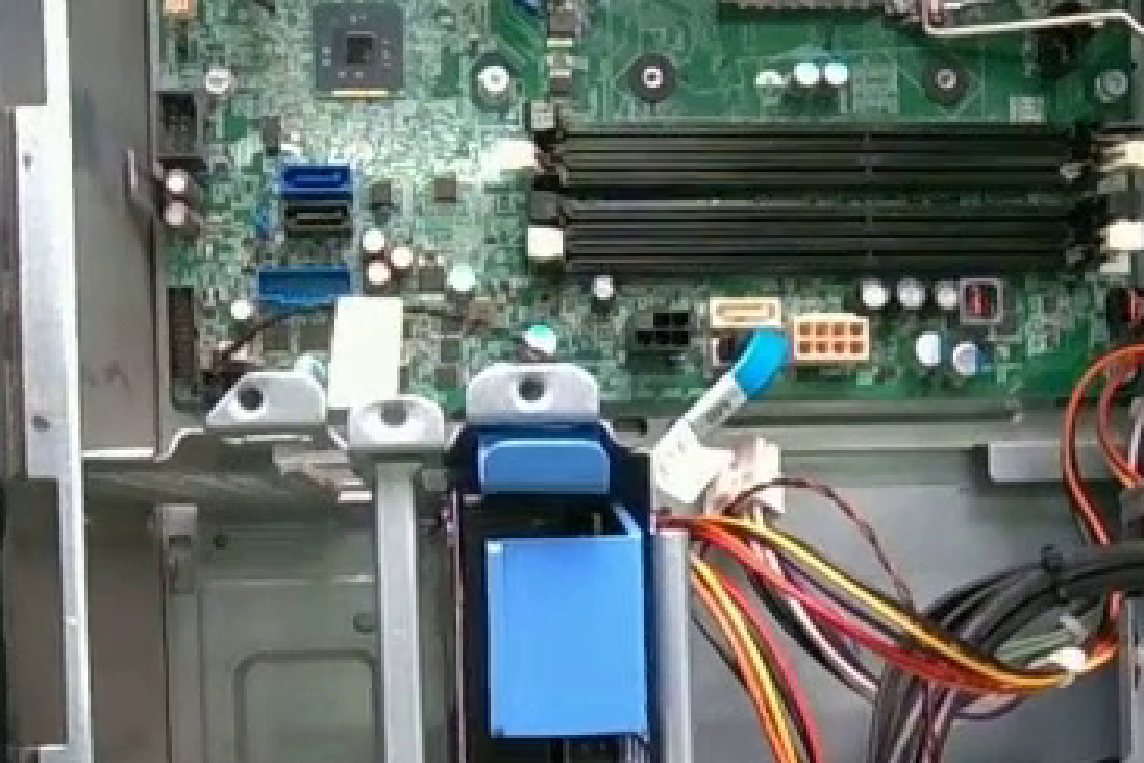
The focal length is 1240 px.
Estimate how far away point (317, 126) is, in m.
0.302
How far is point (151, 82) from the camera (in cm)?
29.7
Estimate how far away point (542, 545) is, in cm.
16.3
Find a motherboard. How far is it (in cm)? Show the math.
Position in the image: (564, 70)
Opposite edges: (157, 98), (1133, 98)
Apparent size = 1133 - 157 = 976 px
Real size ≈ 24.5 cm
Depth = focal length * real size / apparent size = 1240 * 24.5 / 976 = 31.1 cm
